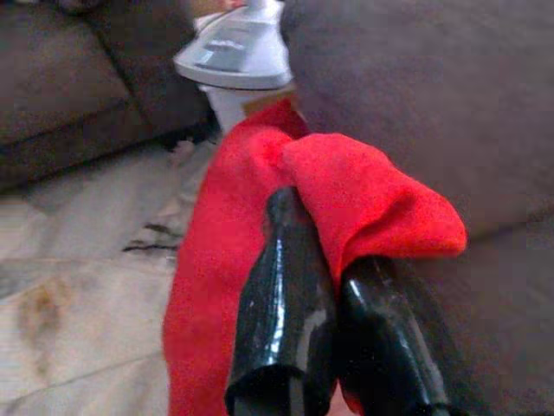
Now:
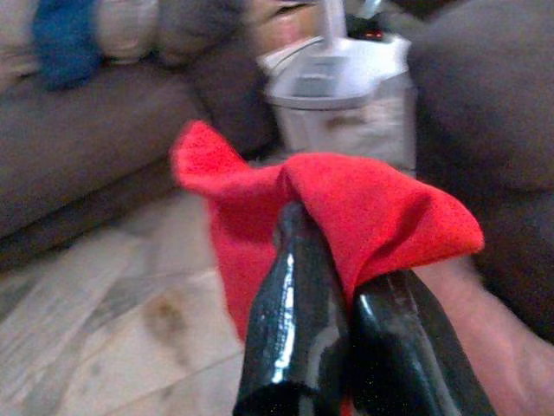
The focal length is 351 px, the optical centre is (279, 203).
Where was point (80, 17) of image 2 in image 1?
out of view
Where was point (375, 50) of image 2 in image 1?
hidden
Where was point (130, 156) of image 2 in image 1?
[21, 118]
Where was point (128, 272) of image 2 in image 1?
[18, 253]
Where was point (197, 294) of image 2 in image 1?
[83, 289]
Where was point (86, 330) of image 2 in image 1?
out of view
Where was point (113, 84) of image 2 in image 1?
out of view
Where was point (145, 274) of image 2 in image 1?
[35, 257]
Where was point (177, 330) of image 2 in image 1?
[48, 330]
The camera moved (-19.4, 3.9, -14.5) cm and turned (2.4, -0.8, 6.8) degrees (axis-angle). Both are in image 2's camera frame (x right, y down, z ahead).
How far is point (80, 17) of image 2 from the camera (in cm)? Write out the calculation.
Match in image 1: out of view, so can't triangulate
Depth ~ 87.4 cm
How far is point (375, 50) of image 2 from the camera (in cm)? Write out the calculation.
Match in image 1: hidden, so can't triangulate
Depth ~ 80.0 cm
